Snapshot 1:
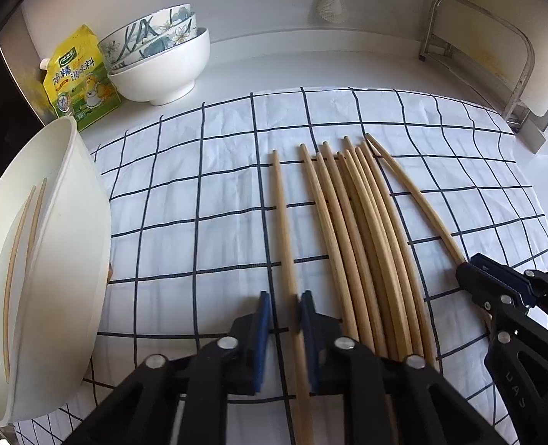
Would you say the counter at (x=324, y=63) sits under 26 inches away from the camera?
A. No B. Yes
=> B.
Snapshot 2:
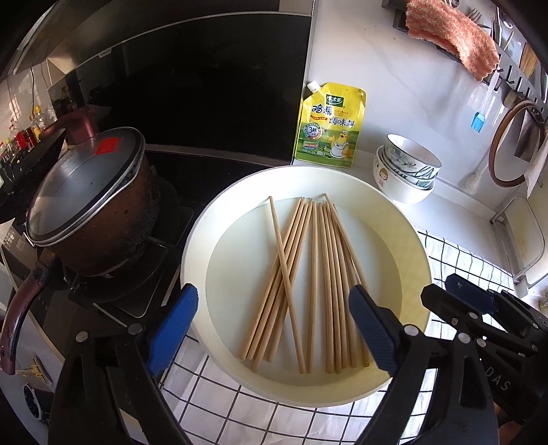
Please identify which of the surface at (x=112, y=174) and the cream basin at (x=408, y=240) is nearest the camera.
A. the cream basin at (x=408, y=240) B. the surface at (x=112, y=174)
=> B.
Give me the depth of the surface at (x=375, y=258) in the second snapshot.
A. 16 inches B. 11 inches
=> B.
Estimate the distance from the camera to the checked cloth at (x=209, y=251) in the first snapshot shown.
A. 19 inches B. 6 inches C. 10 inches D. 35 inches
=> B.
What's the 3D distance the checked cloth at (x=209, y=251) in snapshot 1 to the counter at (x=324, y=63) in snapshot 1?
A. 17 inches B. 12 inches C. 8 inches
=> B.
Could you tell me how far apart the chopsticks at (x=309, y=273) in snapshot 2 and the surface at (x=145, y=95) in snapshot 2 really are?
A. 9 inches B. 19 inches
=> B.
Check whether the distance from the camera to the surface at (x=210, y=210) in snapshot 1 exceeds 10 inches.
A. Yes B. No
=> B.
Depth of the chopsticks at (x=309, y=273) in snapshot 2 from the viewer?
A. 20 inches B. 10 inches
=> B.
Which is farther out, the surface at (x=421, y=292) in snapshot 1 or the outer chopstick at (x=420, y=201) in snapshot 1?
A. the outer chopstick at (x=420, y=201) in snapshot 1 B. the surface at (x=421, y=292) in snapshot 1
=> A.
